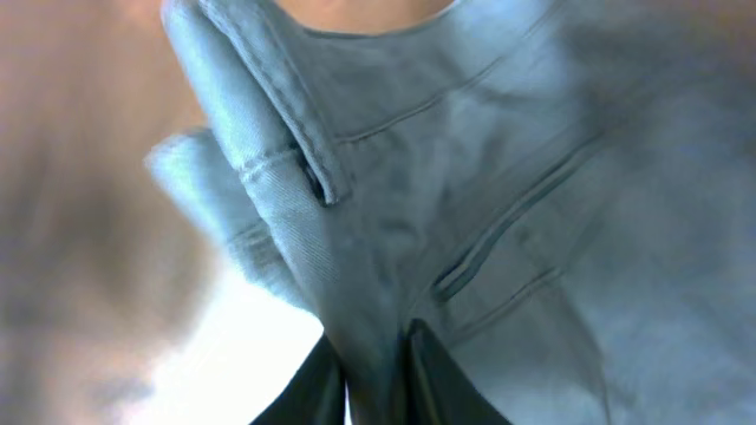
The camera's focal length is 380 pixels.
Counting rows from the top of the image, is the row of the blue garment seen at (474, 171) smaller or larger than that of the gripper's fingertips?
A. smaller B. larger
A. smaller
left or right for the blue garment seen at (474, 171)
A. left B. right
B. right
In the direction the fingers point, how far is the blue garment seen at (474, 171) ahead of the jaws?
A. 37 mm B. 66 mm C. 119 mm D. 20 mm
C. 119 mm
